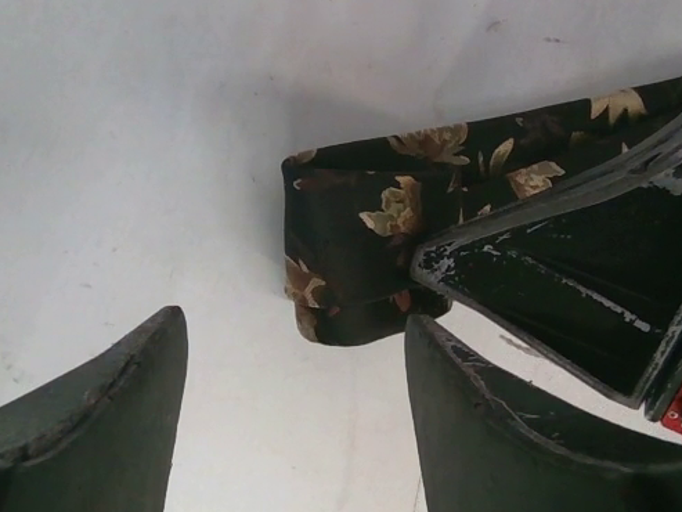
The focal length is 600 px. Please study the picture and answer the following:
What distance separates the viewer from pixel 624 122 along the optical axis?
27.4cm

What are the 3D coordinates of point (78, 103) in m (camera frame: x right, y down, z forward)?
(-0.086, -0.050, 0.189)

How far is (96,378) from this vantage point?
0.097 metres

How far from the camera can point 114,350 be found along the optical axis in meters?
0.112

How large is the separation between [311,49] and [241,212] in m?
0.065

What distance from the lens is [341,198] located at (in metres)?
0.188

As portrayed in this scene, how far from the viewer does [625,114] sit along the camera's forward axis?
273 millimetres

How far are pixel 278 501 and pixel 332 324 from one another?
93 mm

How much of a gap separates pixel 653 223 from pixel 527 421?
0.102 meters

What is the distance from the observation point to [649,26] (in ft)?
0.924

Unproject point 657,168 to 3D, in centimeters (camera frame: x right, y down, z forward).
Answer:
(7.8, -2.2, 15.2)

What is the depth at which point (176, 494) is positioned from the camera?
225mm

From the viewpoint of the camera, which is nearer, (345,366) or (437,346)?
(437,346)

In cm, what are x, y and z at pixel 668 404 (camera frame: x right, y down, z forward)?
(8.4, 3.9, 15.9)

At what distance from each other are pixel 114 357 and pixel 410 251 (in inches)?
4.68

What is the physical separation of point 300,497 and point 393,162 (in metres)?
0.143

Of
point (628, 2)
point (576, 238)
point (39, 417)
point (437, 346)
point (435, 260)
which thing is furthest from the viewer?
point (628, 2)

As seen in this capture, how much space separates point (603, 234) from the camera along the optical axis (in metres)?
0.171

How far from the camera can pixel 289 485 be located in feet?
0.803

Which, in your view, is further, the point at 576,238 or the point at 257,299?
the point at 257,299

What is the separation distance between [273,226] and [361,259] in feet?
0.146

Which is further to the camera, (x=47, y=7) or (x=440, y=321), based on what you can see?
(x=440, y=321)

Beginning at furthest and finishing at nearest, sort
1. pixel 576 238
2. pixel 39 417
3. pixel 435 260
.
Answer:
pixel 435 260
pixel 576 238
pixel 39 417
